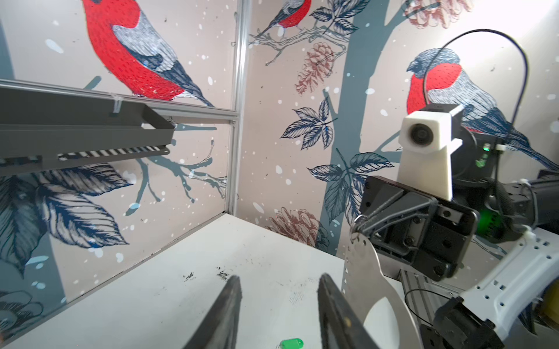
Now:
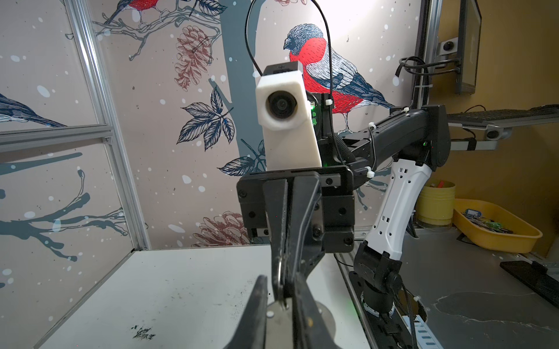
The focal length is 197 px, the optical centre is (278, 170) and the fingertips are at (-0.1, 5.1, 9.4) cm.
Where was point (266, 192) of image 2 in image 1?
[381, 191]
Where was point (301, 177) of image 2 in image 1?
[416, 194]
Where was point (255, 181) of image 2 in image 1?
[380, 181]
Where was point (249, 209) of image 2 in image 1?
[367, 199]
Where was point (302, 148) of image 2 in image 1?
[433, 177]
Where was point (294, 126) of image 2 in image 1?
[425, 153]
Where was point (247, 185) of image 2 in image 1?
[373, 181]
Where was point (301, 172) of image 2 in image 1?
[421, 193]
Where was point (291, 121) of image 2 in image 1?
[424, 148]
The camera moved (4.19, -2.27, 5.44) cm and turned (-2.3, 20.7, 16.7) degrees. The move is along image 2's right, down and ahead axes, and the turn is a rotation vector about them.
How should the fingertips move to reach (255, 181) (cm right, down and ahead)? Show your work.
Match in image 1: (380, 181)
Lens distortion: small
Without the rotation = (380, 181) rotated by (2.3, -20.7, -16.7) degrees = (300, 155)
Shift in x = 300 - 255 = 45 px
Pixels from centre = 300 - 278 = 22 px
Depth = (focal length · move right - pixels from centre · move ahead) / shift = (197 · 4.19 - 22 · 5.44) / 45 = (825.43 - 119.68) / 45 = 705.75 / 45 = 15.7 cm
Right of the camera = (x - centre x) · depth / focal length = (255 - 278) · 15.7 / 197 = -1.8 cm
Down from the camera = (y - centre y) · depth / focal length = (181 - 170) · 15.7 / 197 = 0.9 cm
From the fingertips = (right, down, depth) - fingertips = (-1.8, 0.9, 15.7) - (-0.1, 5.1, 9.4) = (-1.7, -4.2, 6.3) cm
Between the fingers? no
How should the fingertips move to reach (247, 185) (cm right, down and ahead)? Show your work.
Match in image 1: (373, 181)
Lens distortion: small
Without the rotation = (373, 181) rotated by (2.3, -20.7, -16.7) degrees = (294, 157)
Shift in x = 294 - 247 = 47 px
Pixels from centre = 294 - 278 = 16 px
Depth = (focal length · move right - pixels from centre · move ahead) / shift = (197 · 4.19 - 16 · 5.44) / 47 = (825.43 - 87.04) / 47 = 738.39 / 47 = 15.7 cm
Right of the camera = (x - centre x) · depth / focal length = (247 - 278) · 15.7 / 197 = -2.5 cm
Down from the camera = (y - centre y) · depth / focal length = (185 - 170) · 15.7 / 197 = 1.2 cm
From the fingertips = (right, down, depth) - fingertips = (-2.5, 1.2, 15.7) - (-0.1, 5.1, 9.4) = (-2.4, -3.9, 6.3) cm
Between the fingers? no
